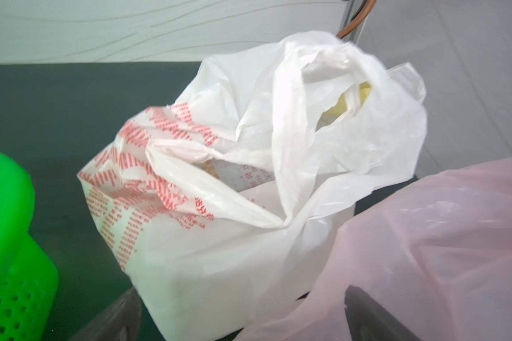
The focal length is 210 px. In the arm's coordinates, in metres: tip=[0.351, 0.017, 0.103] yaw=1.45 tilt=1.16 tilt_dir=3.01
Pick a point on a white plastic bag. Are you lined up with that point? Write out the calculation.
White plastic bag: pixel (220, 253)
Spot straight below the gripper: (230, 328)
Offset right in the image ≈ -0.008 m
Offset up in the image ≈ 0.035 m
Image right, in the arm's axes = (cos(yaw), sin(yaw)) = (cos(1.45), sin(1.45)) = (0.121, 0.993)
Image up, in the arm's axes = (-sin(yaw), cos(yaw)) = (-0.993, 0.121)
Move = offset right × image right + offset up × image up = -0.008 × (0.121, 0.993) + 0.035 × (-0.993, 0.121) = (-0.036, -0.004) m
Goal = tip + move = (0.351, 0.017) + (-0.036, -0.004) = (0.315, 0.013) m
Length of the move = √((-0.036)² + (-0.004)²) = 0.036 m
Lined up (within 0.02 m)? 0.036 ≥ 0.02, so no
